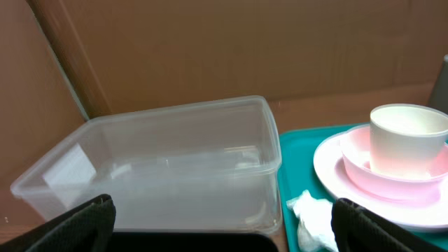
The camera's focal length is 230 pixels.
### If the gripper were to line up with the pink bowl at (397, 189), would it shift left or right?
Confirmed: right.

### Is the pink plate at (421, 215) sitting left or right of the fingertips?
It's right for the pink plate at (421, 215).

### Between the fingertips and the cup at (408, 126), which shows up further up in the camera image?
In the camera image, the cup at (408, 126) appears further up.

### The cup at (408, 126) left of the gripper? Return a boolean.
False

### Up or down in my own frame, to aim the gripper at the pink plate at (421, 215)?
Go down.

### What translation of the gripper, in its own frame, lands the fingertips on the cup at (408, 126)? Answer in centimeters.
Go 21.3 centimeters right, 4.2 centimeters down and 16.4 centimeters forward.

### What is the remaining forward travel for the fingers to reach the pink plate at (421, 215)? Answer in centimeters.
That'd be 10.6 centimeters.

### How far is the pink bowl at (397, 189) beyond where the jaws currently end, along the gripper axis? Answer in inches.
Approximately 5.1 inches.

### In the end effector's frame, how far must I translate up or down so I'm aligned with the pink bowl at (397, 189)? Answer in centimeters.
It's 10.6 centimeters down.

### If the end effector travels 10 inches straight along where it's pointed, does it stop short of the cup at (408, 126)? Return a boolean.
False

